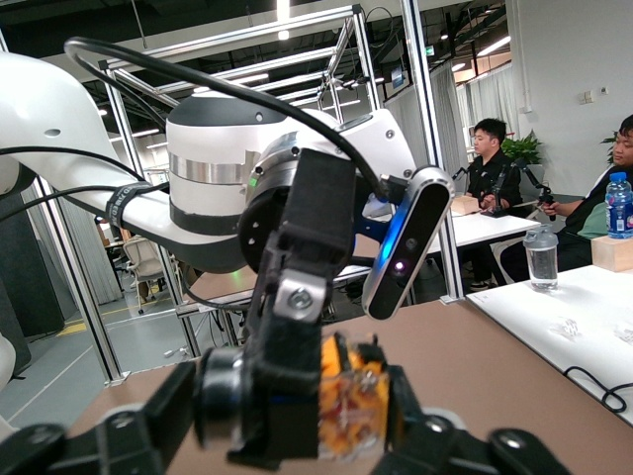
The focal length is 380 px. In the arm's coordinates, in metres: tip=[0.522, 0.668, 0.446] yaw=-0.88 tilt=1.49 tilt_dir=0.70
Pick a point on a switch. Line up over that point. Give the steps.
Switch: pixel (351, 401)
Going straight down, the gripper lands at: (293, 378)
Error right in the picture ≈ 0.023 m
Error up in the picture ≈ -0.029 m
Picture right, in the arm's axes = (cos(yaw), sin(yaw)) = (cos(-0.88), sin(-0.88)) = (0.637, -0.771)
Picture up, in the arm's axes = (-sin(yaw), cos(yaw)) = (0.771, 0.637)
Move = error right × picture right + error up × picture up = 0.023 × (0.637, -0.771) + (-0.029) × (0.771, 0.637) = (-0.008, -0.036) m
New position = tip + move = (0.522, 0.668) + (-0.008, -0.036) = (0.514, 0.632) m
Distance to move = √((-0.008)² + (-0.036)²) = 0.037 m
Lined up already (within 0.02 m)? 0.037 ≥ 0.02, so no
